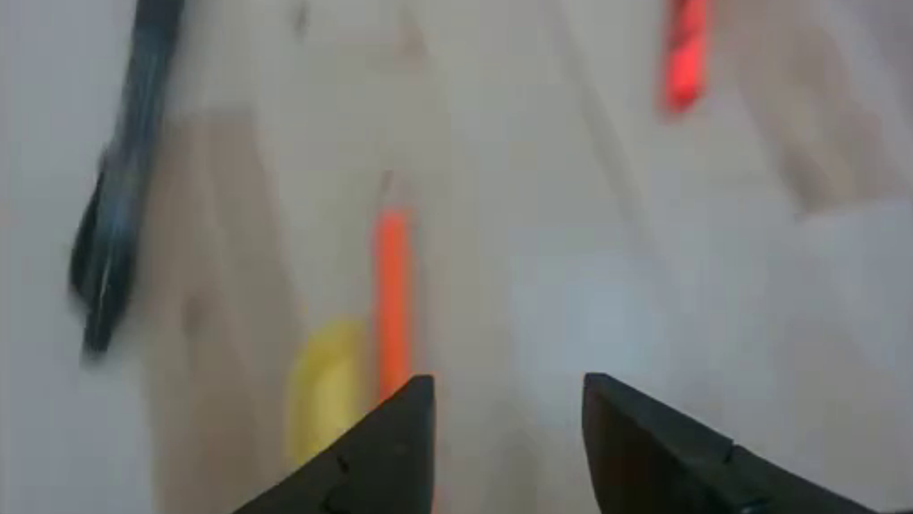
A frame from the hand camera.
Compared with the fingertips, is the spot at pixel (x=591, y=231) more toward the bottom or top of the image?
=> Top.
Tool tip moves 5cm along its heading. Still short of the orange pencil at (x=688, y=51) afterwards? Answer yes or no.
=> Yes.
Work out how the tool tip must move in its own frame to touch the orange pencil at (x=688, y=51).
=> 5.9cm right, 6.3cm up and 8.9cm forward.
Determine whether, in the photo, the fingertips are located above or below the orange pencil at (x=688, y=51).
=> Below.
